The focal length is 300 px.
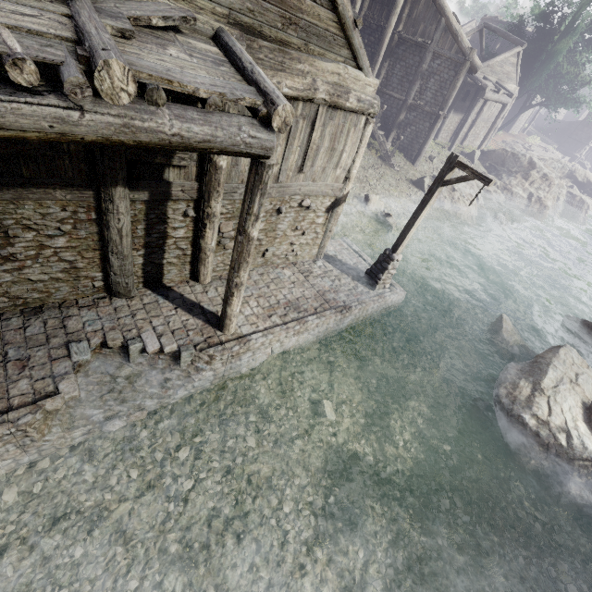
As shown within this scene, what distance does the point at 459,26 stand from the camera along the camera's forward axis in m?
17.7

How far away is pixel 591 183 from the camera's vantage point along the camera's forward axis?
109 ft

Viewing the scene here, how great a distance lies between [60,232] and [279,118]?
493 cm

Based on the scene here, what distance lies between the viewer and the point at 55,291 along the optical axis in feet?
22.2

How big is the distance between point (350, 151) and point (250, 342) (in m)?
6.40

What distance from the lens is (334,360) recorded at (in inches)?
379

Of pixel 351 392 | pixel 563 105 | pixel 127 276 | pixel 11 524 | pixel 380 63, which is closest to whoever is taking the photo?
pixel 11 524

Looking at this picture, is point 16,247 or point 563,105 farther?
point 563,105

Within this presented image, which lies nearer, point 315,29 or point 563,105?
point 315,29

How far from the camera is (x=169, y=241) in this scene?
755cm

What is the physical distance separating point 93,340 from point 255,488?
4859mm

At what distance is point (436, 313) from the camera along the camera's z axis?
13062 mm

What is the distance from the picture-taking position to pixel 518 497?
26.8ft

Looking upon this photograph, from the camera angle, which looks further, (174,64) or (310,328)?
(310,328)

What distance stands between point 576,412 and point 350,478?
7549 millimetres

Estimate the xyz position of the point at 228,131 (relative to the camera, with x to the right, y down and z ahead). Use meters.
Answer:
(-0.99, -2.39, 4.30)

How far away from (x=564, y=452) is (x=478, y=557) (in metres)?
3.91

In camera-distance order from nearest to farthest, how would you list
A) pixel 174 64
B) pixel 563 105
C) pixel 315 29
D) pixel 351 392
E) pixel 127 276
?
pixel 174 64 < pixel 315 29 < pixel 127 276 < pixel 351 392 < pixel 563 105

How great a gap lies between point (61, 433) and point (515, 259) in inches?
955

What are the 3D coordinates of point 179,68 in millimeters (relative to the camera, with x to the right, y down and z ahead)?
(-1583, -3096, 4035)

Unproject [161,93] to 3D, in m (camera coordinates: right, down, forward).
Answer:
(-1.66, -2.49, 3.65)

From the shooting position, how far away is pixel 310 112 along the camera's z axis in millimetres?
7316

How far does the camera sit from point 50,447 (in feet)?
19.2
